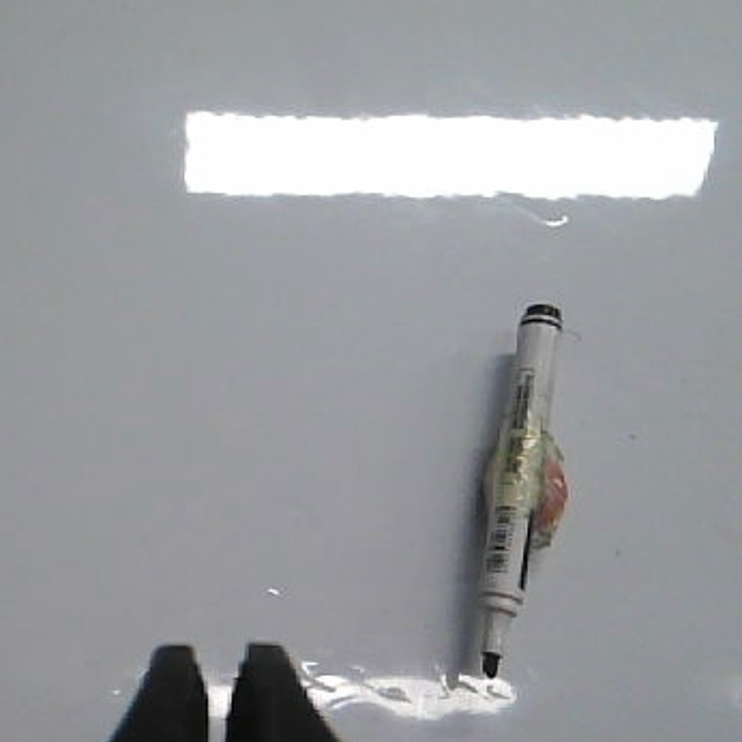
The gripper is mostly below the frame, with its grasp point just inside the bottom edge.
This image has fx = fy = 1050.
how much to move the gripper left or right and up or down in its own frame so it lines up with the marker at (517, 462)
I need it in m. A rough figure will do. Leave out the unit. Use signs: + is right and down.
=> (+0.11, +0.07)
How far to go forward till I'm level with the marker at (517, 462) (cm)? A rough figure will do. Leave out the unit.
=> 24
